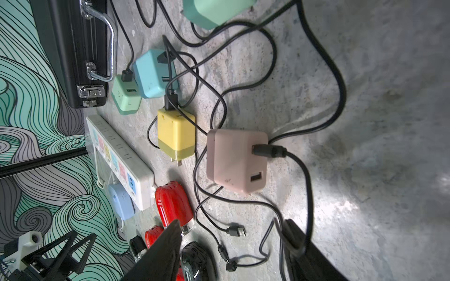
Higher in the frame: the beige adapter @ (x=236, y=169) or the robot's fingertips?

The beige adapter @ (x=236, y=169)

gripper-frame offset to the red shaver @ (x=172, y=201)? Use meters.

Left 0.077 metres, down 0.078 metres, forward 0.092 metres

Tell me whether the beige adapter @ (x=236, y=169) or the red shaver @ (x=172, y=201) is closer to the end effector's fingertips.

The beige adapter

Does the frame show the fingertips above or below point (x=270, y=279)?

Above

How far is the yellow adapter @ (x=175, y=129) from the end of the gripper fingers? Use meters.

About 0.105 metres

